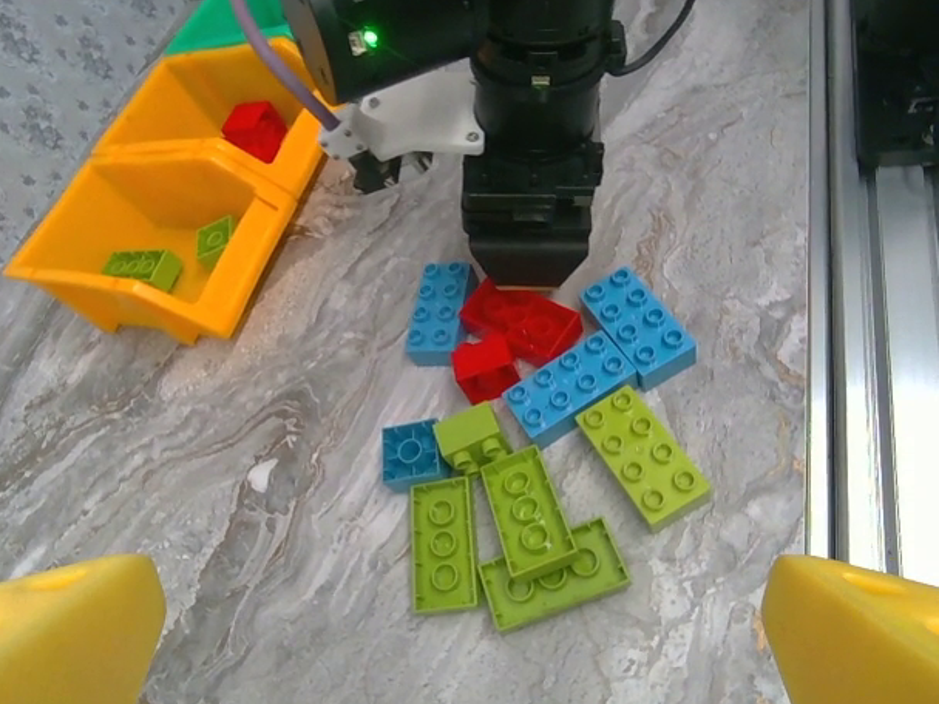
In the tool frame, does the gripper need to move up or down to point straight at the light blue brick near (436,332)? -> It's down.
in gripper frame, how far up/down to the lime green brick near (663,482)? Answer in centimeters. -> The gripper should go 9.4 centimeters down.
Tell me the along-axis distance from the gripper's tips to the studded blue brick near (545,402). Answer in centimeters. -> Roughly 20.4 centimeters ahead of the tips.
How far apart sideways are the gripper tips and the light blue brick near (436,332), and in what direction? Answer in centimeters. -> About 1.4 centimeters left, I think.
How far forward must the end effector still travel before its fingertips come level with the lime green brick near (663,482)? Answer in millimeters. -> It's 156 millimeters.
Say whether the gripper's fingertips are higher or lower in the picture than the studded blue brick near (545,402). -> The gripper's fingertips are lower in the picture.
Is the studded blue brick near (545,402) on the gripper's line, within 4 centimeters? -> no
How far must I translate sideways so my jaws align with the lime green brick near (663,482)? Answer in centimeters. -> 9.2 centimeters right, roughly.
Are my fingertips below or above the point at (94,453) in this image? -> In the image, the fingertips are below the point at (94,453).
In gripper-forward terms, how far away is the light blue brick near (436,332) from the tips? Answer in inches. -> About 10.2 inches, forward only.
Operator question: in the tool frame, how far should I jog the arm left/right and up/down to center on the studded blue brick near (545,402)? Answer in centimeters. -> Move 4.4 centimeters right and 8.0 centimeters down.
